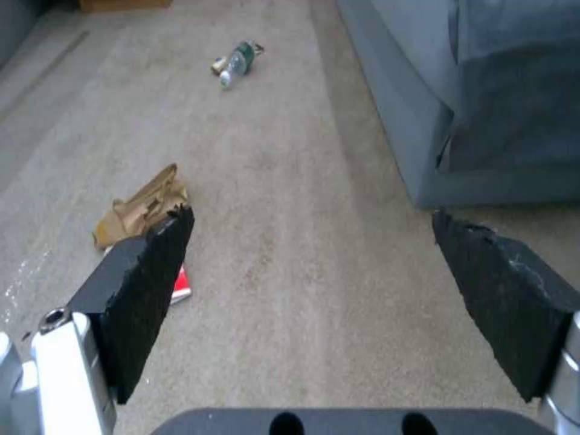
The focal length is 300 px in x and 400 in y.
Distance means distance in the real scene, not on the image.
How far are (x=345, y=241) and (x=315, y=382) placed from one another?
20.6 centimetres

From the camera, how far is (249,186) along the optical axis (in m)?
0.640

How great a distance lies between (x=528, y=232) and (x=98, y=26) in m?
1.614

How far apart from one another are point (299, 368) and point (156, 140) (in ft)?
1.922

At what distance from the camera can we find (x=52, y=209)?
0.624 m

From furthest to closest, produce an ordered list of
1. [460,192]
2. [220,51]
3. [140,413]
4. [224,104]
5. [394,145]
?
[220,51] > [224,104] > [394,145] > [460,192] > [140,413]

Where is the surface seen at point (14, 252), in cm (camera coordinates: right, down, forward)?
(-53.0, 4.9, 55.9)

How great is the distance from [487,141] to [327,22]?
37.22 inches

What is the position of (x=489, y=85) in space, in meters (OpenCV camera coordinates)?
(0.248, -0.125, 0.368)

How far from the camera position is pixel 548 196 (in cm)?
52.8

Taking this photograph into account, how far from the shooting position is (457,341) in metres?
0.429

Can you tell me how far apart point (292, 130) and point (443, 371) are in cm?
52.7

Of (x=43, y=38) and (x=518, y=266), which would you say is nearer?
(x=518, y=266)

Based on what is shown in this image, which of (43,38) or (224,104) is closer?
(224,104)

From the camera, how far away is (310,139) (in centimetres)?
73.1

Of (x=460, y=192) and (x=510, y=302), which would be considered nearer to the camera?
(x=510, y=302)

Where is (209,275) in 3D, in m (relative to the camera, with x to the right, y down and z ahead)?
(-0.143, 0.075, 0.513)

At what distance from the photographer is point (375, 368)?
1.353 ft

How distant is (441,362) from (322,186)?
332mm

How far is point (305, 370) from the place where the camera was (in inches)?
16.34

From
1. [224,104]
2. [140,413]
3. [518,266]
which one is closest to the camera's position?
[518,266]

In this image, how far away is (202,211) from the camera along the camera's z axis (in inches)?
23.72

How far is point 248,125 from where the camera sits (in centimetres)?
77.8
